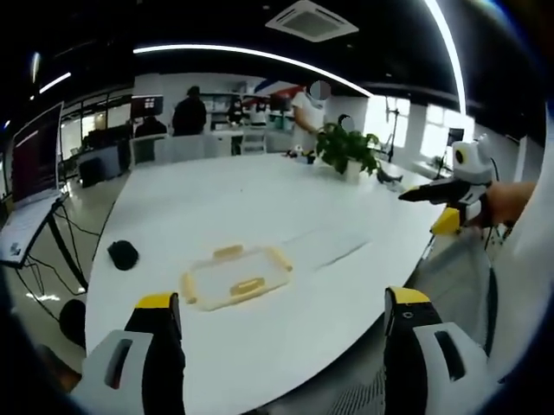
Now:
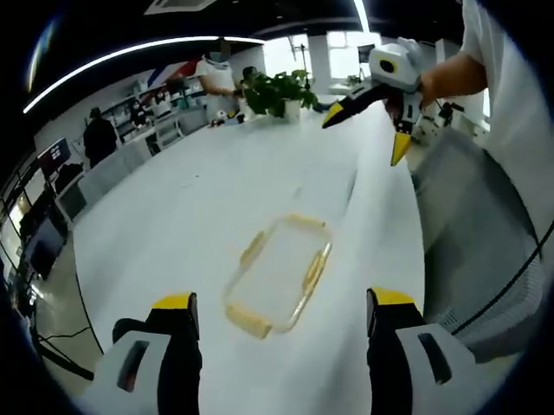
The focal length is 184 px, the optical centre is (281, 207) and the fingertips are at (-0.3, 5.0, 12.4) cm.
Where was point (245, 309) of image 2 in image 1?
[192, 280]
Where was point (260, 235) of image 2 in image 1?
[238, 247]
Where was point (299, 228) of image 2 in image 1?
[270, 261]
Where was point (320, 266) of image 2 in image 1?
[258, 291]
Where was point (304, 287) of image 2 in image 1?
[232, 292]
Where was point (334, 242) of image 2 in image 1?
[287, 285]
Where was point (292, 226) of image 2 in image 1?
[266, 257]
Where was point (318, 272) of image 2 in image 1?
[252, 293]
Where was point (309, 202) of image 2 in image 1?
[298, 248]
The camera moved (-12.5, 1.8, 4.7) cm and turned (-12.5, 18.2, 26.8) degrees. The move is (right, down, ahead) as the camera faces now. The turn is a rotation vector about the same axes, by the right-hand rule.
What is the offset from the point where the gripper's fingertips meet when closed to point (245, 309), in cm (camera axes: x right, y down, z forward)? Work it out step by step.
Same point in image 1: (192, 280)
Lens distortion: significant, but it mostly cancels in the depth
With the camera's turn undone = (192, 280) rotated by (12.5, -18.2, -26.8) degrees = (162, 296)
Parallax in x = 162 - 245 = -83 px
Pixels from centre = 162 - 281 = -119 px
Depth = (focal length · move right - pixels from centre · move ahead) / parallax = (184 · (-12.5) - (-119) · 4.7) / (-83) = (-2300 - (-559.3)) / (-83) = -1740.7 / (-83) = 21.0 cm
Right of the camera ≈ -4.7 cm
Down from the camera ≈ 13.2 cm
From the fingertips = (right, down, depth) - fingertips = (-4.7, 13.2, 21.0) - (-0.3, 5.0, 12.4) = (-4.4, 8.2, 8.6) cm
Between the fingers? no
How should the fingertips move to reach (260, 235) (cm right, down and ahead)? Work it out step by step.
Same point in image 1: (238, 247)
Lens distortion: small
With the camera's turn undone = (238, 247) rotated by (12.5, -18.2, -26.8) degrees = (191, 240)
Parallax in x = 191 - 260 = -69 px
Pixels from centre = 191 - 281 = -90 px
Depth = (focal length · move right - pixels from centre · move ahead) / parallax = (184 · (-12.5) - (-90) · 4.7) / (-69) = (-2300 - (-423)) / (-69) = -1877 / (-69) = 27.2 cm
Right of the camera = (x - centre x) · depth / focal length = (260 - 281) · 27.2 / 184 = -3.1 cm
Down from the camera = (y - centre y) · depth / focal length = (235 - 207) · 27.2 / 184 = 4.1 cm
From the fingertips = (right, down, depth) - fingertips = (-3.1, 4.1, 27.2) - (-0.3, 5.0, 12.4) = (-2.8, -0.9, 14.8) cm
Between the fingers? no
